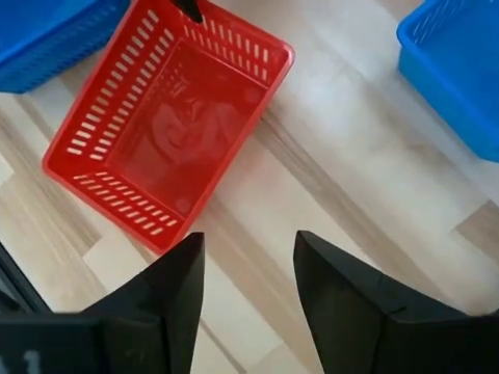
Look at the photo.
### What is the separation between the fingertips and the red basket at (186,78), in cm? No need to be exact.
Around 20 cm.

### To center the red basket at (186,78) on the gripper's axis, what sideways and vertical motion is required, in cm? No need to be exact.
Left: 4 cm, up: 4 cm.

